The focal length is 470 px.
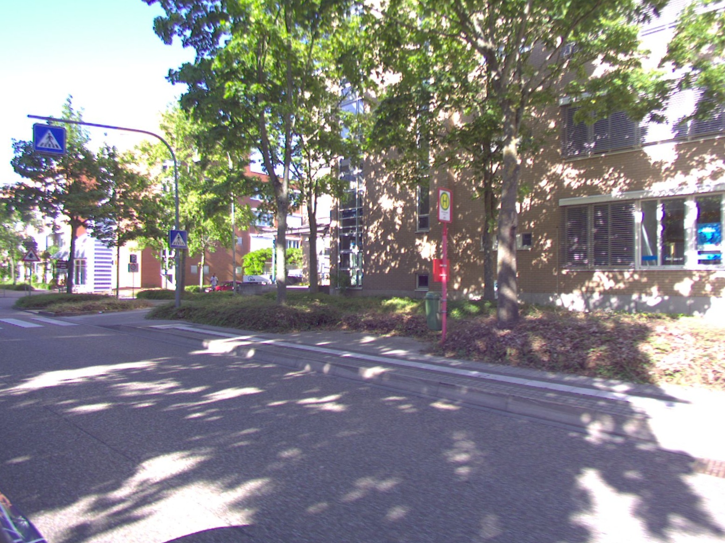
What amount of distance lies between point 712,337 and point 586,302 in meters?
11.0

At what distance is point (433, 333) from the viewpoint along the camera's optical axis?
403 inches

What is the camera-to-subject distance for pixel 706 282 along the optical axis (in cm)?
1440

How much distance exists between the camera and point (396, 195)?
22047 mm

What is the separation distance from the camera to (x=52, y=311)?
18.2 meters

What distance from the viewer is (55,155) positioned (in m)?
23.6

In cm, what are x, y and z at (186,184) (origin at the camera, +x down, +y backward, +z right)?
(-505, -2791, -1050)

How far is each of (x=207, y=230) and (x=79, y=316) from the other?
15632 mm

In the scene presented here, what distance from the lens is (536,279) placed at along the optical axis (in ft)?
58.8

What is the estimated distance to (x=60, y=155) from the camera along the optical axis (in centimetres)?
2356

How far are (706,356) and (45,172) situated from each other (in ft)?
87.6

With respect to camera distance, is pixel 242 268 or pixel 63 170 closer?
pixel 63 170

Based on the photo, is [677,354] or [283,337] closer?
[677,354]

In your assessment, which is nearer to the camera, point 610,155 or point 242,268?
point 610,155

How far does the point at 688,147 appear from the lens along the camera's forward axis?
14740 mm

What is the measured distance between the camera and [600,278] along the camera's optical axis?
53.9 feet

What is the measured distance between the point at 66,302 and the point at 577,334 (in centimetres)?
1998

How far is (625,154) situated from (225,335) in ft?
47.0

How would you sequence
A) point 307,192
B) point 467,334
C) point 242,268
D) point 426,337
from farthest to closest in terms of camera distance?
1. point 242,268
2. point 307,192
3. point 426,337
4. point 467,334

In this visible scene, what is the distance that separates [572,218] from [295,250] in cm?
5033

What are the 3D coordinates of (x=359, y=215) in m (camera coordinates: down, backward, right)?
(-2.77, -23.74, -0.15)

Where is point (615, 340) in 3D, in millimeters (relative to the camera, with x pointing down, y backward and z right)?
(993, -6876, 3749)

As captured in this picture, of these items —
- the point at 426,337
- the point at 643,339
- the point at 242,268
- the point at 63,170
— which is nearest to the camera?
the point at 643,339
